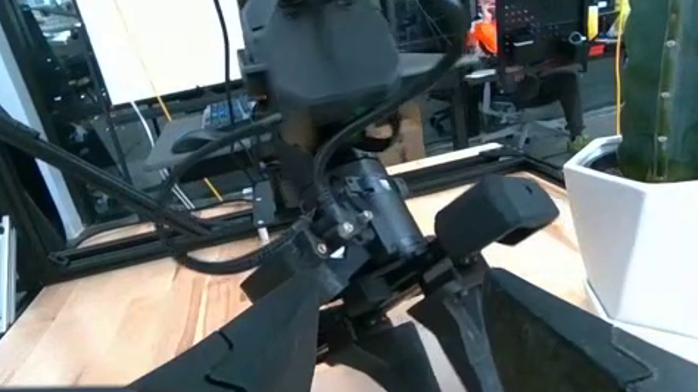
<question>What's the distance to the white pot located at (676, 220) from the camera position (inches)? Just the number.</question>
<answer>11.5</answer>
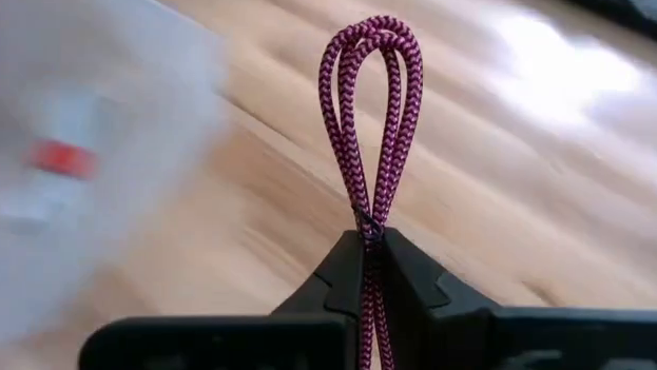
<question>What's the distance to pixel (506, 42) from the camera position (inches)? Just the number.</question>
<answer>10.9</answer>
